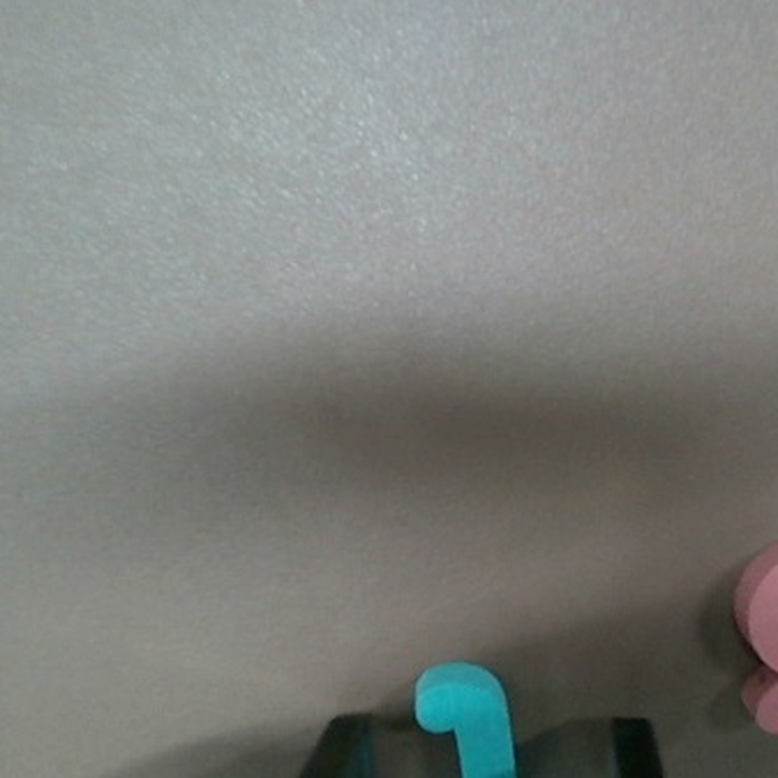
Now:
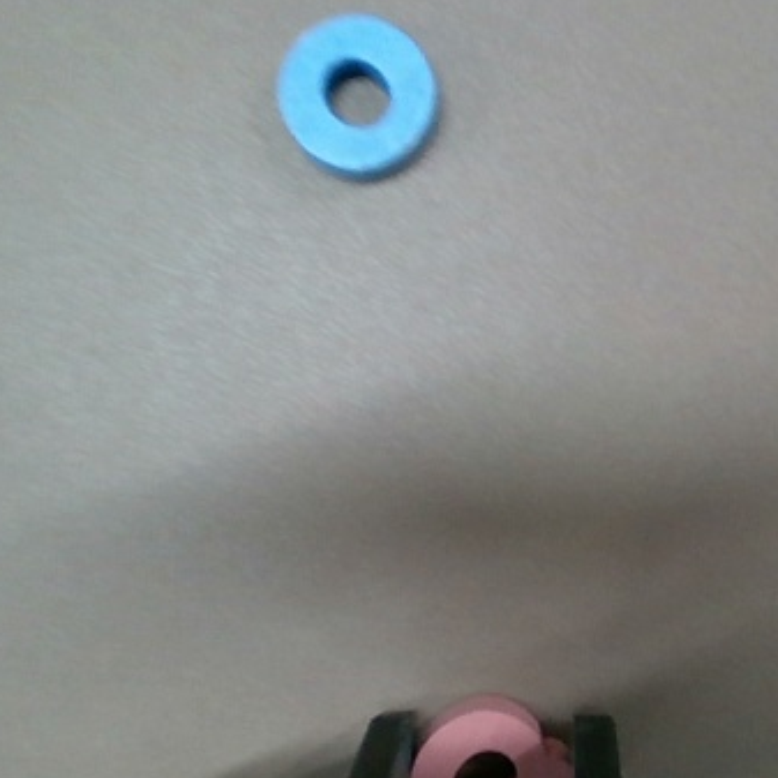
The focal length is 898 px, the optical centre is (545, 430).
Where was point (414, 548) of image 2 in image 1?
[746, 365]
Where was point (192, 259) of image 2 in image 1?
[554, 37]
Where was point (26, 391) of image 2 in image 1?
[372, 164]
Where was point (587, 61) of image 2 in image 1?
out of view
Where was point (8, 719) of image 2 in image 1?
[328, 507]
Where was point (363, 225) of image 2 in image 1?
[732, 16]
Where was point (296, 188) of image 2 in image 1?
out of view
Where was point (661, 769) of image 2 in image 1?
out of view
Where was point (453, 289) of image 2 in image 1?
out of view
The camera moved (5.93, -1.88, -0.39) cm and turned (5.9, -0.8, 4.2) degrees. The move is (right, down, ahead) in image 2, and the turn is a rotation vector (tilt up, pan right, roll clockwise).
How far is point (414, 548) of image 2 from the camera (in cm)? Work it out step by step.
In image 1: (746, 365)
Lens distortion: small
With the camera's turn undone = (746, 365) rotated by (-5.9, 0.8, -4.2) degrees = (757, 442)
Shift in x = 757 - 414 = 343 px
Pixels from centre = 757 - 545 = 212 px
Depth = (focal length * move right - pixels from centre * move ahead) / shift = (898 * 5.93 - 212 * (-0.39)) / 343 = (5325.14 - (-82.68)) / 343 = 5407.82 / 343 = 15.8 cm
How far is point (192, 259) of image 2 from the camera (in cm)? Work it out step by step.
In image 1: (554, 37)
Lens distortion: small
With the camera's turn undone = (554, 37) rotated by (-5.9, 0.8, -4.2) degrees = (542, 143)
Shift in x = 542 - 192 = 350 px
Pixels from centre = 542 - 545 = -3 px
Depth = (focal length * move right - pixels from centre * move ahead) / shift = (898 * 5.93 - (-3) * (-0.39)) / 350 = (5325.14 - 1.17) / 350 = 5323.97 / 350 = 15.2 cm
